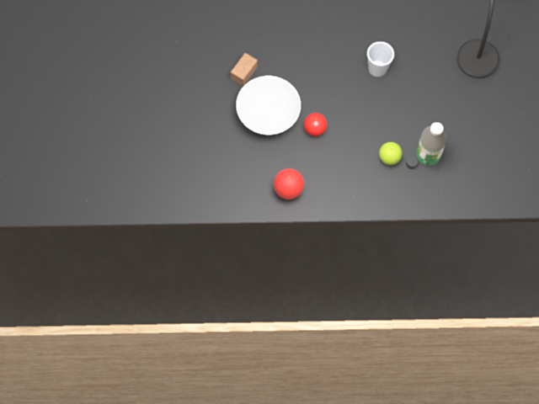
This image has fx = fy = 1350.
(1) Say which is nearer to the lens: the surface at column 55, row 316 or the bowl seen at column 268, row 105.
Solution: the bowl seen at column 268, row 105
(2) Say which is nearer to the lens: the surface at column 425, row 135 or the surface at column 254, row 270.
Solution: the surface at column 425, row 135
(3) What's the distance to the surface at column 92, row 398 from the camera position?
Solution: roughly 389 cm
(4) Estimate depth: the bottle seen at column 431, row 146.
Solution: roughly 344 cm
